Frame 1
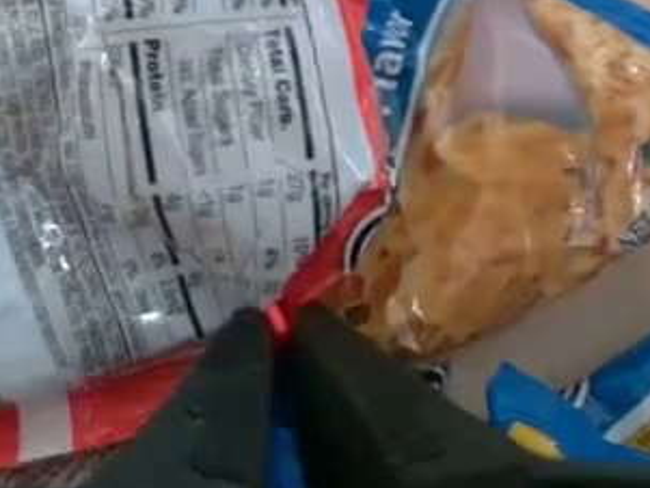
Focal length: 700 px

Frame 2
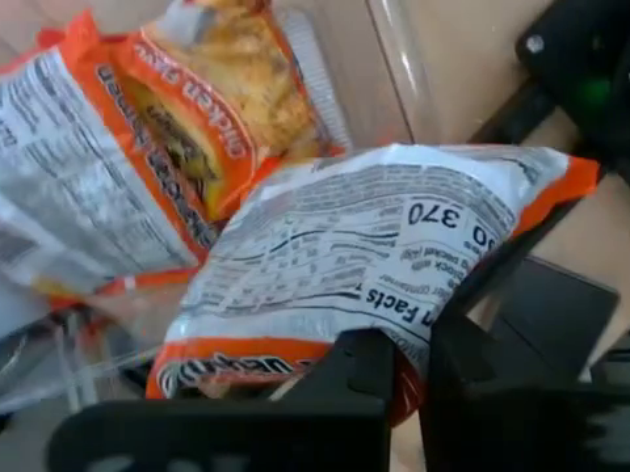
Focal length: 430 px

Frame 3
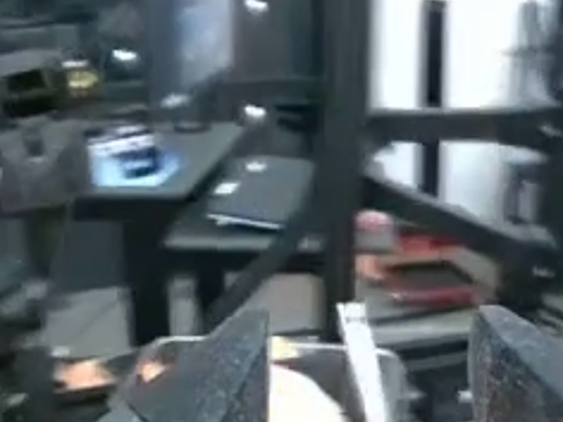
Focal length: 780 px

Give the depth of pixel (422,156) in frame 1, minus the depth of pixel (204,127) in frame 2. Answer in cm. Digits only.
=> -8.7
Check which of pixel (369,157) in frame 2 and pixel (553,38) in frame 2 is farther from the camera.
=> pixel (553,38) in frame 2
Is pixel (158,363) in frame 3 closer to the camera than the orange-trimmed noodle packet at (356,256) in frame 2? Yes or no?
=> no
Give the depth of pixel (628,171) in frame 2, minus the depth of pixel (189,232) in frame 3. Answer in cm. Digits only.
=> -102.3
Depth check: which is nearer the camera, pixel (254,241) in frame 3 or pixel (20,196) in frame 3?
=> pixel (20,196) in frame 3
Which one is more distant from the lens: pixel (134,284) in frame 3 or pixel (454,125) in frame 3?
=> pixel (454,125) in frame 3
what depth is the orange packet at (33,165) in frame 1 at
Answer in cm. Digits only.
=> 9.7
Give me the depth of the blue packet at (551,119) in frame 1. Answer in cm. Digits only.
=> 12.7
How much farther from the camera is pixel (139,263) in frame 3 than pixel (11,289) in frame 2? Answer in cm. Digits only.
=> 101.9
